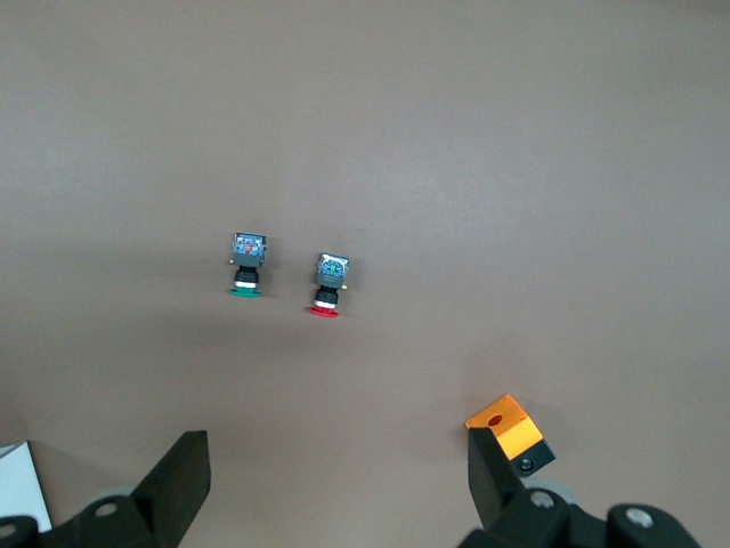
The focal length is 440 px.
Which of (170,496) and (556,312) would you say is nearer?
(170,496)

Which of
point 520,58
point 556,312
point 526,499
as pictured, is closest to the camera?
point 526,499

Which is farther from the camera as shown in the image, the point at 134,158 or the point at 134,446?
the point at 134,446

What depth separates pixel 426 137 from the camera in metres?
0.56

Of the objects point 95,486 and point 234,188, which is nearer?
point 234,188

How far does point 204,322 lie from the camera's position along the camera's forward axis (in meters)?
0.58

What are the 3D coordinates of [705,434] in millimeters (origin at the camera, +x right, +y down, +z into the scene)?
(470, 221, 608)

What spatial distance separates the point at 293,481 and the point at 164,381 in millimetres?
221

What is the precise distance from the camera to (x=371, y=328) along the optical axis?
0.58 metres

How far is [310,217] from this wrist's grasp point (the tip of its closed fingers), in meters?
0.43

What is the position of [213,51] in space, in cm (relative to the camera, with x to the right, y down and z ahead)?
(-18.8, -27.5, 53.8)

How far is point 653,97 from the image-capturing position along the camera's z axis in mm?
554

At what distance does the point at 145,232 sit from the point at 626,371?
26.15 inches

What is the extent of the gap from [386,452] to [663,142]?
54.6 cm

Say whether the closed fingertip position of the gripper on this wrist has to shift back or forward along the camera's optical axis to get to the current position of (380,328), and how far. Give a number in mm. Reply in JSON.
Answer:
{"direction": "forward", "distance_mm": 419}

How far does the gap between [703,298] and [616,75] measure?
31.5 cm

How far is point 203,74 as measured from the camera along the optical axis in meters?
0.54

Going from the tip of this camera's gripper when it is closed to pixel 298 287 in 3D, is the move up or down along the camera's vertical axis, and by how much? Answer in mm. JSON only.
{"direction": "up", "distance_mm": 45}

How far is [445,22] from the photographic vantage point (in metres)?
0.54

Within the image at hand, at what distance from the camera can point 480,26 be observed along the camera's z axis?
54.0 centimetres

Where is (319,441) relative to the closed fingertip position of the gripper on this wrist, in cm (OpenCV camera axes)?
(-5.4, 16.5, 43.6)

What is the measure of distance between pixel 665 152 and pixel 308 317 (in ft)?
1.67

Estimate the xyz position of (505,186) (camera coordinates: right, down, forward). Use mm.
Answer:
(177, -114, 564)

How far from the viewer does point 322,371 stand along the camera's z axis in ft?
1.93

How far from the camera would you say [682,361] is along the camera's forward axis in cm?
59.5

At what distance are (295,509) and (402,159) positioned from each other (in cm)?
49.7

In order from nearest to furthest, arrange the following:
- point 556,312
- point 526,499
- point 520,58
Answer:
1. point 526,499
2. point 520,58
3. point 556,312
